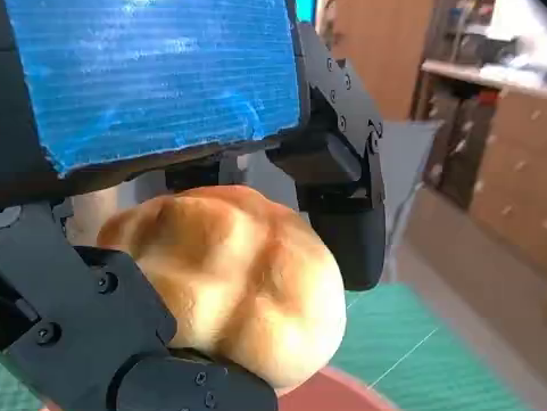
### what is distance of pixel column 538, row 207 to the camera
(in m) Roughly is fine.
Pixel column 538, row 207 sits about 2.09m away.

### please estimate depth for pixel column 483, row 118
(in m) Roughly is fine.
Looks like 2.61m.

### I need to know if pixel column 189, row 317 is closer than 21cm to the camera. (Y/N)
Y.

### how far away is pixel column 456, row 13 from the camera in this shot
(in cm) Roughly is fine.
It's about 299cm away.

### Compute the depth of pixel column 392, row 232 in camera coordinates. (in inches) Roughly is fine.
Its depth is about 48in.

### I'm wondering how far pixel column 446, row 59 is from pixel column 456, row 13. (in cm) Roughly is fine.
Somewhere around 31cm.

